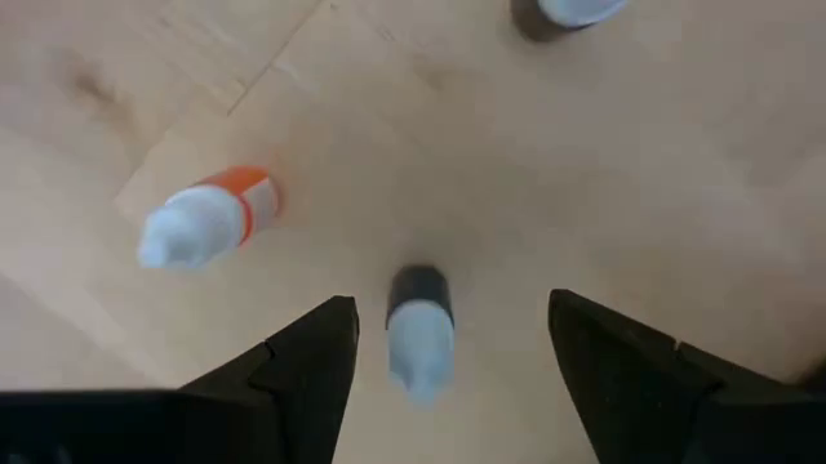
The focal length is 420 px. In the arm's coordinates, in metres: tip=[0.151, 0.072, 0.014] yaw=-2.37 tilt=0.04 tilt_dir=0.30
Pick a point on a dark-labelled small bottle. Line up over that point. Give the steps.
Dark-labelled small bottle: pixel (420, 326)
Going straight down, the gripper lands at: (454, 261)
Gap right in the image ≈ -0.010 m
Gap up in the image ≈ -0.007 m
Image right, in the arm's axes = (cos(yaw), sin(yaw)) = (cos(-2.37), sin(-2.37)) = (-0.717, -0.697)
Image up, in the arm's axes = (-sin(yaw), cos(yaw)) = (0.697, -0.717)
Move = gap right × image right + gap up × image up = -0.010 × (-0.717, -0.697) + (-0.007) × (0.697, -0.717) = (0.002, 0.012) m
Goal = tip + move = (0.151, 0.072) + (0.002, 0.012) = (0.153, 0.084) m
Length of the move = √(0.002² + 0.012²) = 0.012 m
Already lined up (within 0.02 m)? 0.012 < 0.02, so yes
